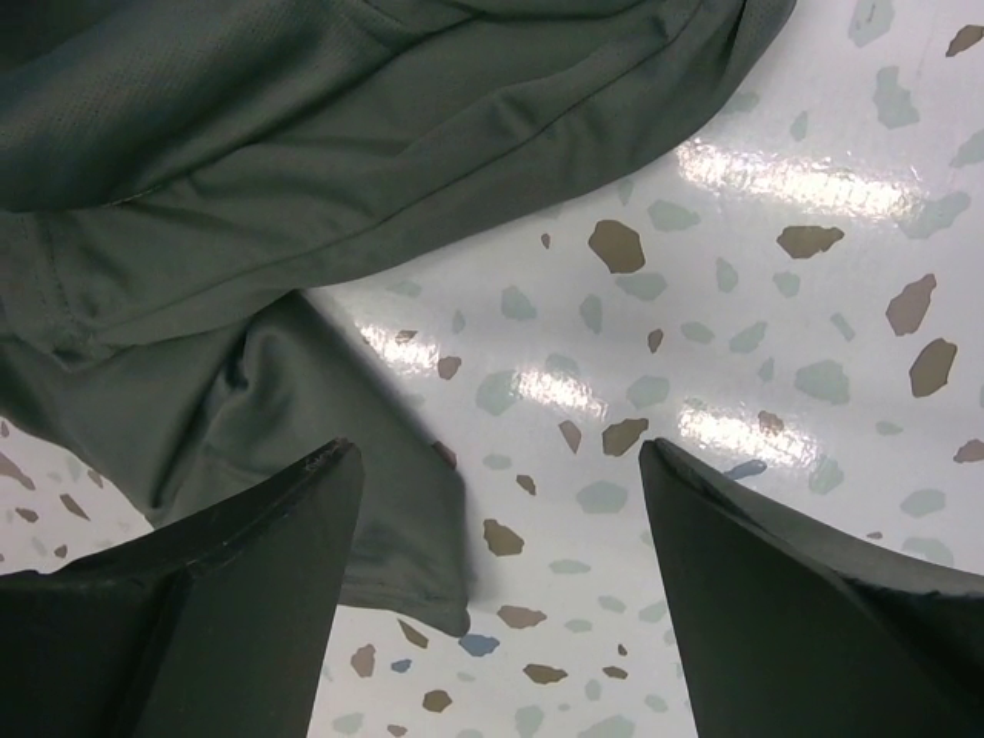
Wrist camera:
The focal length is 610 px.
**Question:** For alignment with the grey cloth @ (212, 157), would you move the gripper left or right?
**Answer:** Left.

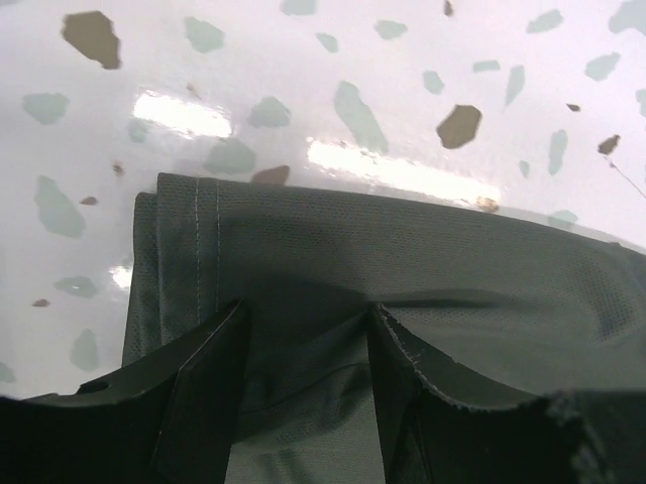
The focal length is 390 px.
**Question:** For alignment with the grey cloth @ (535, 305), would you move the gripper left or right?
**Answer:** Right.

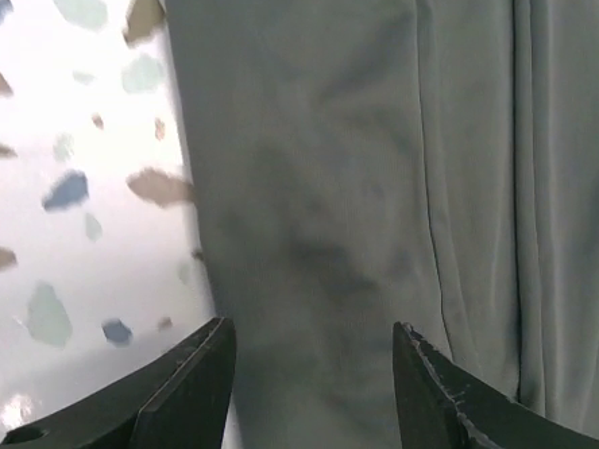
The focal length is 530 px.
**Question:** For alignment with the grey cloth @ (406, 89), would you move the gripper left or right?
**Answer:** Right.

